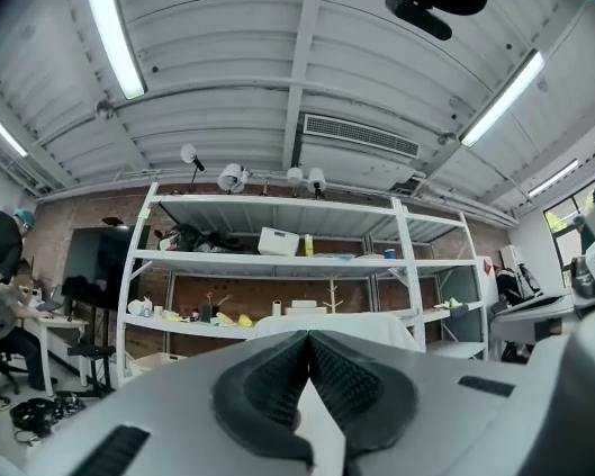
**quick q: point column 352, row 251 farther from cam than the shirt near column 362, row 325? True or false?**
true

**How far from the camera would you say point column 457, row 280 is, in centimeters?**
around 140.0 cm

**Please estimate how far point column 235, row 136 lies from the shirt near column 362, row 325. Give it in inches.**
around 82.3 in

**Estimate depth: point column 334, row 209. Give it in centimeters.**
around 118.1 cm

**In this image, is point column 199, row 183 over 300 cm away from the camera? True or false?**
false

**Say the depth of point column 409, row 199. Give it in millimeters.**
around 2075 mm

